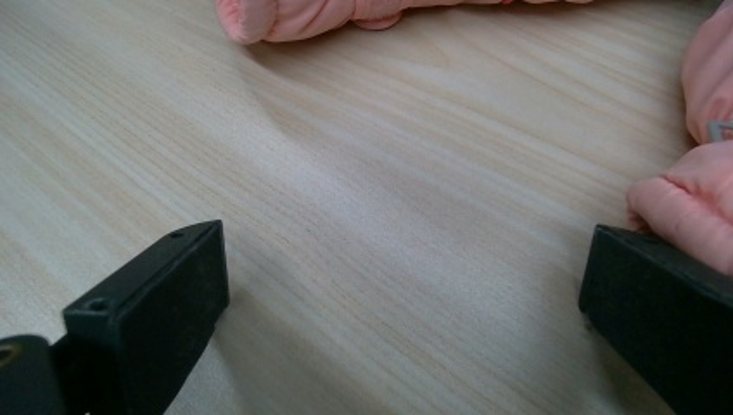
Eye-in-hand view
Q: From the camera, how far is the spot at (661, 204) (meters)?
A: ~0.077m.
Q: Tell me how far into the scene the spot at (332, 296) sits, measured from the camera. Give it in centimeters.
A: ~10.1cm.
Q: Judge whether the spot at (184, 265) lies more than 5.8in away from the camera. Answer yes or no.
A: No.
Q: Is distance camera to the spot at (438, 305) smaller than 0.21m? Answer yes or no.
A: Yes.
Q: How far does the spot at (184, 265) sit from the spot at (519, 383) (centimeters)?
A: ~8.0cm.
